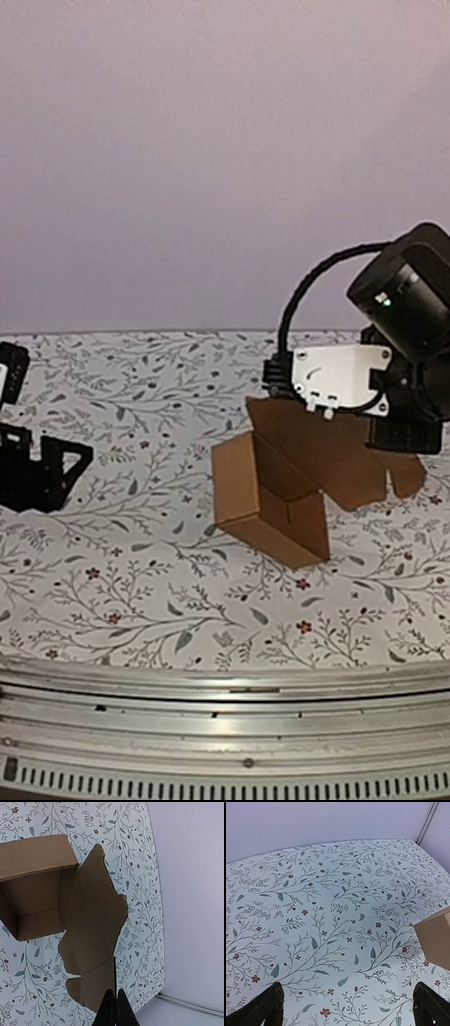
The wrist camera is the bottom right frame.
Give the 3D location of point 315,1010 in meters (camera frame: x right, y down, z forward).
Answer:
(-0.047, 0.194, 0.278)

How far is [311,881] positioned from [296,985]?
305 millimetres

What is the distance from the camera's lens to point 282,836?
0.533 meters

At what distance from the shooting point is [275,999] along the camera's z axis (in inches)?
3.63

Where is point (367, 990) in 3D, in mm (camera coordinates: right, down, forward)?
(61, 165, 313)

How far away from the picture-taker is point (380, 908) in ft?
1.486

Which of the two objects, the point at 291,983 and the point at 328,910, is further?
the point at 328,910

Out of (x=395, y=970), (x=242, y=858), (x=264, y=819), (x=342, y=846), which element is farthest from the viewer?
(x=342, y=846)

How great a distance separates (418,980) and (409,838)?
0.790 meters

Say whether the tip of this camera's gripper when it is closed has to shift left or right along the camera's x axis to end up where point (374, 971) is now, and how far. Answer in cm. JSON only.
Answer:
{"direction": "right", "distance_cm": 7.5}

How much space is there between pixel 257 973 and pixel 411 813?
921 mm

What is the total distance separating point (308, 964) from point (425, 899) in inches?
17.24

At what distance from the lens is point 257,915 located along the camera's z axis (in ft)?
1.282

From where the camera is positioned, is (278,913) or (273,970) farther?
(278,913)

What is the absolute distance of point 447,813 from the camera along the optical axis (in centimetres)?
57.6

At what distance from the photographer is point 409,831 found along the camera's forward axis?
74.4 cm

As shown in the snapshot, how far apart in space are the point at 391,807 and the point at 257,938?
741mm

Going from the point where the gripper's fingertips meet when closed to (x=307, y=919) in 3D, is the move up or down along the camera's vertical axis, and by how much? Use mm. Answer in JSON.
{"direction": "up", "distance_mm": 36}

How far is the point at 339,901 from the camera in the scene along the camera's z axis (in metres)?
0.450

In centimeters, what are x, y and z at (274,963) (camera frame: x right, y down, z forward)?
(-14.3, 10.9, 32.5)

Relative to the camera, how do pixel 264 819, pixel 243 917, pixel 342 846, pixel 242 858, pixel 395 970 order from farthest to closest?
pixel 342 846, pixel 242 858, pixel 264 819, pixel 243 917, pixel 395 970

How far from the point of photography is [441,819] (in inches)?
24.63

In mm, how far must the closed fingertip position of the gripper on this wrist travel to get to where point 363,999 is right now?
249

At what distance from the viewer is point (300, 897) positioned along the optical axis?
0.441 m

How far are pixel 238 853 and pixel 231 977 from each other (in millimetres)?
449

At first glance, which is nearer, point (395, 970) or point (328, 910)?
point (395, 970)

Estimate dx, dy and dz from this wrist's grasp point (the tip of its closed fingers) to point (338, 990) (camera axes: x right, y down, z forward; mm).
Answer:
(-6, 109, 216)
